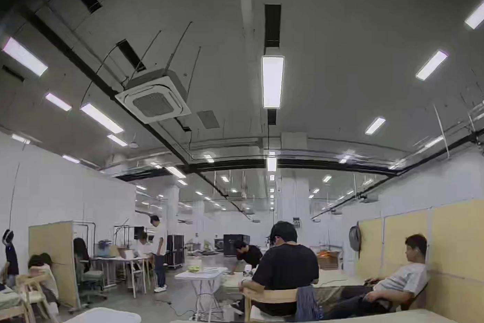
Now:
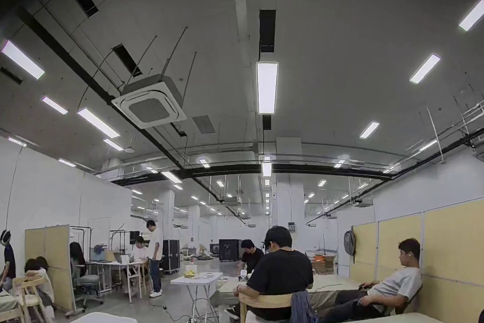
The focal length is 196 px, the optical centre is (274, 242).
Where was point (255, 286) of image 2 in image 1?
[260, 281]
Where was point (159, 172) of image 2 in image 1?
[163, 167]
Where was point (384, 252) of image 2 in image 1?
[390, 248]
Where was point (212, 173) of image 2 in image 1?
[217, 168]
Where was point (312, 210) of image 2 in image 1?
[317, 205]
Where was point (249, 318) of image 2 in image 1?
[254, 313]
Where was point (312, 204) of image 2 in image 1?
[317, 200]
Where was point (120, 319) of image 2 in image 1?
[123, 314]
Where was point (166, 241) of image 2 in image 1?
[170, 237]
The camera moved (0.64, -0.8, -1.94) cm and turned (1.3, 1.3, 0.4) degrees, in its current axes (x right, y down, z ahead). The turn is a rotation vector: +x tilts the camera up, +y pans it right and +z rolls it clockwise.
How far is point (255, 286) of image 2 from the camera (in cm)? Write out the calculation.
Match in image 1: (260, 281)
Lens distortion: small
Corrected for the turn = (260, 281) rotated by (-1.3, -1.3, -0.4) degrees = (256, 286)
Shift in x = 256 - 255 = 1 px, too small to triangulate
Estimated depth ~ 136.4 cm
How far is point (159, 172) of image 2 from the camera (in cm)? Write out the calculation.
Match in image 1: (163, 167)
Lens distortion: too large to triangulate
Estimated depth ~ 604.6 cm
